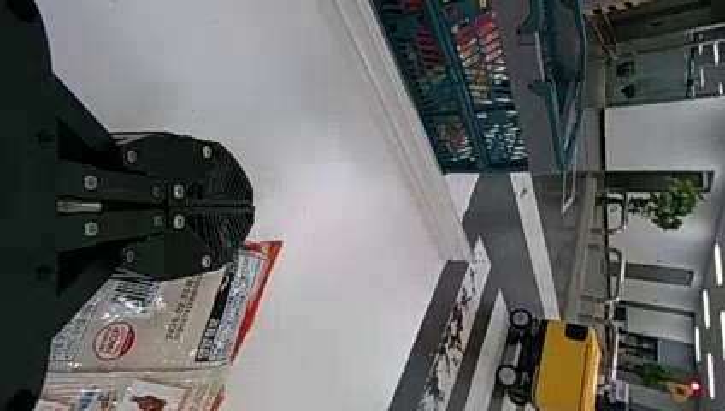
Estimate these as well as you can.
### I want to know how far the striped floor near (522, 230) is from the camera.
The depth is 12.1ft.

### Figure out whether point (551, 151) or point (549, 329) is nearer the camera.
Closer: point (551, 151)

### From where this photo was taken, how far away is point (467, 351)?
It's about 8.7ft away.

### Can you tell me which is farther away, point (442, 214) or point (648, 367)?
Point (648, 367) is deeper.

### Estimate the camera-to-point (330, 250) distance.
I'd say 1.1ft.

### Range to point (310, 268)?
Approximately 1.1ft.

